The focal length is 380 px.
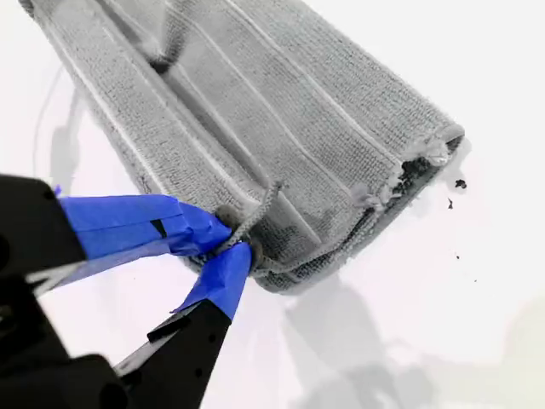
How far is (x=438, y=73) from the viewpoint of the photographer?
13.7 centimetres

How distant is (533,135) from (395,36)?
59 millimetres

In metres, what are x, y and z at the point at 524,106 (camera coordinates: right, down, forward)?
(0.080, -0.032, 0.124)

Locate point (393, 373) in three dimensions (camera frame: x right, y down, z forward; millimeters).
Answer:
(46, 66, 151)

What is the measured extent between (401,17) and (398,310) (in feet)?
0.364

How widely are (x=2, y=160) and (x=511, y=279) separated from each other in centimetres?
37.4

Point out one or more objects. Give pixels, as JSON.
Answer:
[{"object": "layered towel", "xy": [281, 112]}]

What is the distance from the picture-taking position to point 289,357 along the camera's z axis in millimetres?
175

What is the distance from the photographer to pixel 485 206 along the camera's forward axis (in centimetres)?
13.3

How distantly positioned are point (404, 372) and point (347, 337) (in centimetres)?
2.5

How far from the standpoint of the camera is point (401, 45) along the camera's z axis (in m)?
0.143

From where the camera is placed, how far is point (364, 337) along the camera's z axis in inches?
6.19

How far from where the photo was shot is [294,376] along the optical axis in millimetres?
173

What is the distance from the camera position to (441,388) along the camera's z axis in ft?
0.469

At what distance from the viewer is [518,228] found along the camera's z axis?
12.9 centimetres
